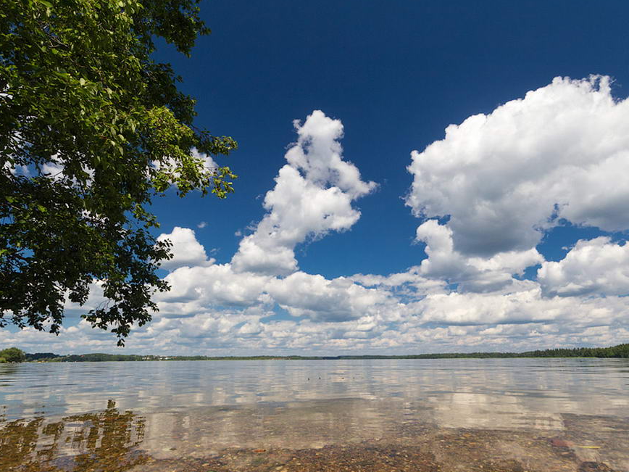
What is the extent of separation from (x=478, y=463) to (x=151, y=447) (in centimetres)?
955

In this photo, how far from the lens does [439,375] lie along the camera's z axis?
52689 mm

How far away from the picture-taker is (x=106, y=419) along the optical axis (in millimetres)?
15952

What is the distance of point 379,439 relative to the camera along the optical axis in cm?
1178

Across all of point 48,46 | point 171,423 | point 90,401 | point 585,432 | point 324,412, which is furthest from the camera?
point 90,401

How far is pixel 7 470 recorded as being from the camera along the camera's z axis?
28.8 ft

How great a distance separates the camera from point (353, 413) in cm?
1726

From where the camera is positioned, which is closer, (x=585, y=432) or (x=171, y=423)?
(x=585, y=432)

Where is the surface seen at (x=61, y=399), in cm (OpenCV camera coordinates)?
(-1642, 1077, 2384)

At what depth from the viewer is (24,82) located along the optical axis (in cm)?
825

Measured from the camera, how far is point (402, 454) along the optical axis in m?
9.99

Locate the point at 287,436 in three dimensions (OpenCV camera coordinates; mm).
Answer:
(-922, 7155, 12491)

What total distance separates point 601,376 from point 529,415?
41737mm

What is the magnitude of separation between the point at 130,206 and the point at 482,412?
60.1 ft

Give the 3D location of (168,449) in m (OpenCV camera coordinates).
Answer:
(-4.38, 6.48, 10.84)

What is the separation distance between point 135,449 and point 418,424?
10355 mm

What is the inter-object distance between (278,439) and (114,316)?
11.4 metres

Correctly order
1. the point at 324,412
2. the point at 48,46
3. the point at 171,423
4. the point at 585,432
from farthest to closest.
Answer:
1. the point at 324,412
2. the point at 171,423
3. the point at 585,432
4. the point at 48,46

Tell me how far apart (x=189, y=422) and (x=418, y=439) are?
31.6 feet

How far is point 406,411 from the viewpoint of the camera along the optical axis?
17.7 m

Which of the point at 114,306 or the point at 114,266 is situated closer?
the point at 114,266

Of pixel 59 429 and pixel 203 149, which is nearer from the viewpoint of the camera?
pixel 59 429

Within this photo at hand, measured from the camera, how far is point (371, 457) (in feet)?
32.2
